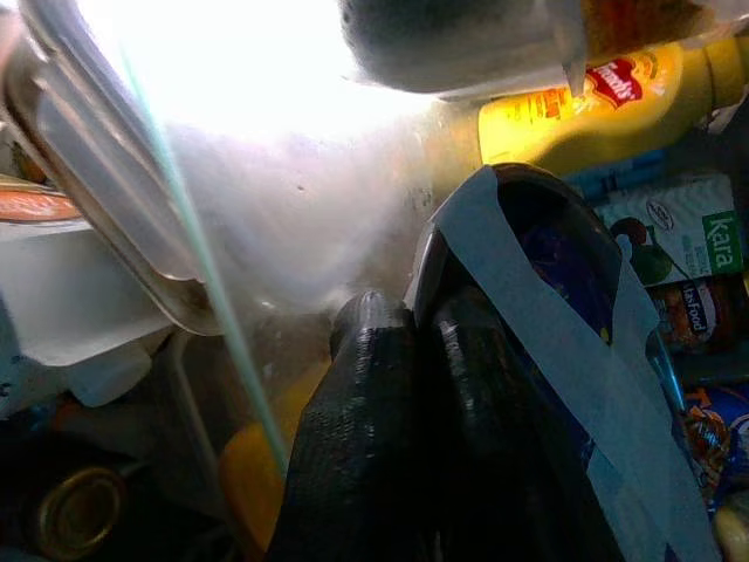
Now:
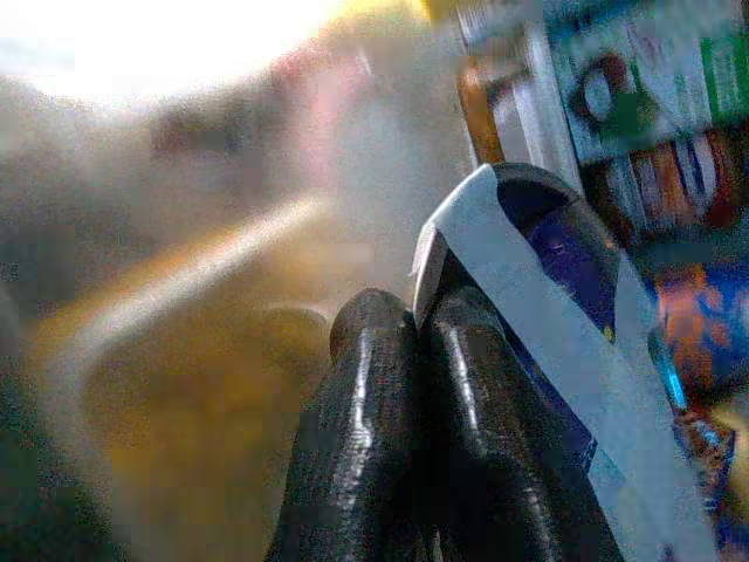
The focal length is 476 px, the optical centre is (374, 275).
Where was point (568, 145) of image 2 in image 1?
hidden
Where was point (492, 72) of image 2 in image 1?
hidden
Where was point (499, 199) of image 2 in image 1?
on the gripper
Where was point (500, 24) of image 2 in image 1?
hidden
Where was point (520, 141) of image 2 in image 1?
hidden
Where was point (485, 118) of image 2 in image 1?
hidden
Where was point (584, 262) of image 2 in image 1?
moved
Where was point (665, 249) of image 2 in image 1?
hidden
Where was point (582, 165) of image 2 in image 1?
hidden
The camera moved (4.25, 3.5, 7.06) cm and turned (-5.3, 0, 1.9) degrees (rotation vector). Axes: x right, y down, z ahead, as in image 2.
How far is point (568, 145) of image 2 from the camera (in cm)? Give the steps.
Same point in image 1: hidden, so can't triangulate
Depth by eye ≈ 21.2 cm
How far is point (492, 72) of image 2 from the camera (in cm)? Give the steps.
Same point in image 1: hidden, so can't triangulate
Depth by eye ≈ 21.3 cm
